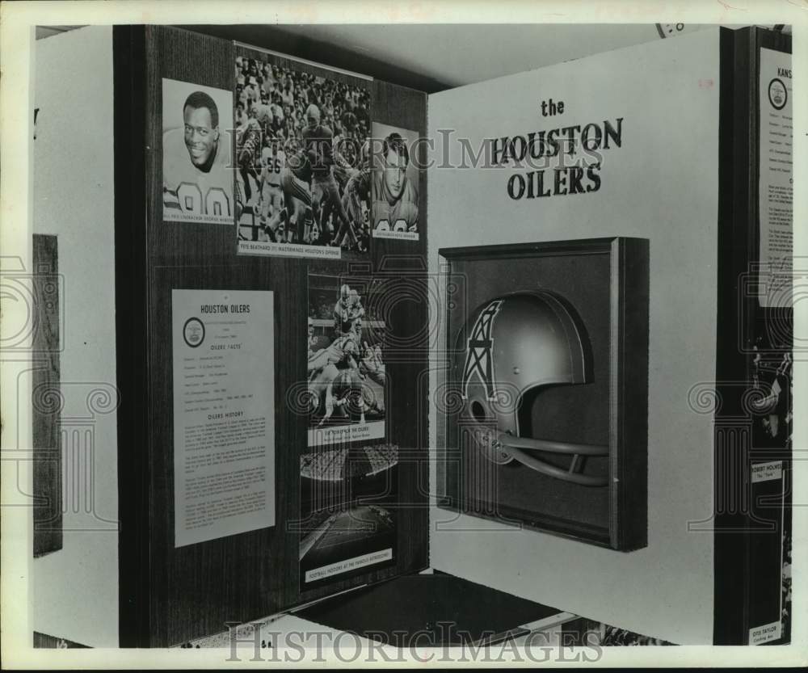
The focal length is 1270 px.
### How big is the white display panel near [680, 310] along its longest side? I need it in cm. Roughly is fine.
81

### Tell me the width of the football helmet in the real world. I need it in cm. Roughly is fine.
27

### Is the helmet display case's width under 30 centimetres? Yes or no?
no

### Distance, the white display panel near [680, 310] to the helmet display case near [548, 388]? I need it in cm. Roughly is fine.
24

